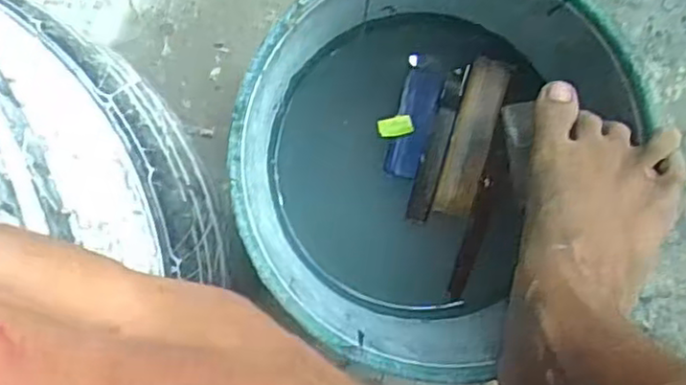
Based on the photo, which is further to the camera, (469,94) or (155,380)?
(469,94)

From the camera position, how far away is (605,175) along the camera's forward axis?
0.485m

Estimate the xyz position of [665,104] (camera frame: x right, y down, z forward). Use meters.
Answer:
(0.372, -0.101, 0.808)

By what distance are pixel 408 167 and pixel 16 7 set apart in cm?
37.1

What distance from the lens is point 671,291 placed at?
0.805 meters

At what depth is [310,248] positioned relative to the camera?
66.6cm

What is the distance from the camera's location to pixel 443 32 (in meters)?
0.648

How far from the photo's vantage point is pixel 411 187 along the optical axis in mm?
668

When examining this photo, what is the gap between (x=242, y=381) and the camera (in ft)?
0.365

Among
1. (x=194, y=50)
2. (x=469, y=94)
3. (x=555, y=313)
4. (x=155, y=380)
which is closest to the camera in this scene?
(x=155, y=380)

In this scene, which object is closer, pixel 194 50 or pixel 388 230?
pixel 388 230

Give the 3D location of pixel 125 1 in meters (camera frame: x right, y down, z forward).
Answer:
(-0.257, -0.226, 0.829)

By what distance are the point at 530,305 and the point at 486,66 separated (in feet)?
0.966

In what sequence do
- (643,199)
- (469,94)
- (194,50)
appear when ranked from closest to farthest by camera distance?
(643,199) < (469,94) < (194,50)

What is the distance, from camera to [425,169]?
0.666 m

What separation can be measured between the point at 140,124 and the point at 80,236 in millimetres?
232

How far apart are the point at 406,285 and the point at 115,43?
0.450 m

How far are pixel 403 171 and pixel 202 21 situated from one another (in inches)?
13.12

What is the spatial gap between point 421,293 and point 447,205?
87 millimetres

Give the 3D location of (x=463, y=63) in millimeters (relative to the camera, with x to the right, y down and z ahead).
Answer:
(113, -121, 656)

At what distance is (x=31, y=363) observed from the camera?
0.096m

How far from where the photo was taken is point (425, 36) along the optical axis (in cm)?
65.1

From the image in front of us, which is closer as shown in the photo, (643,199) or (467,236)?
(643,199)
